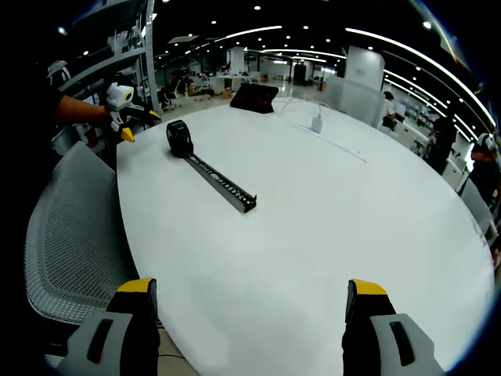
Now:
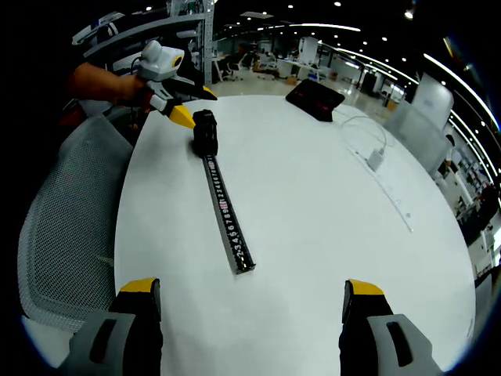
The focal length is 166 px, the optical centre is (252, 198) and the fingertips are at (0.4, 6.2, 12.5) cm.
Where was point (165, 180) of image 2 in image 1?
[155, 180]
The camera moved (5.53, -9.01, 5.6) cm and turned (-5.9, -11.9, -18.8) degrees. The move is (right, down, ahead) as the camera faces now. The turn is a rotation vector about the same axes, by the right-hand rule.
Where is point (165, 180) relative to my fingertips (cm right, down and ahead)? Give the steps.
In image 1: (155, 180)
Lens distortion: noticeable, but triangulation still works here
Corrected for the turn = (155, 180) rotated by (5.9, 11.9, 18.8) degrees = (207, 142)
Disparity in x = 207 - 165 = 42 px
Pixels from centre = 207 - 252 = -45 px
Depth = (focal length * move right - pixels from centre * move ahead) / disparity = (166 * 5.53 - (-45) * 5.6) / 42 = (917.98 - (-252)) / 42 = 1169.98 / 42 = 27.9 cm
Right of the camera ~ -16.1 cm
Down from the camera ~ -3.4 cm
From the fingertips = (right, down, depth) - fingertips = (-16.1, -3.4, 27.9) - (0.4, 6.2, 12.5) = (-16.5, -9.6, 15.4) cm
Is that point where the fingertips would close? no
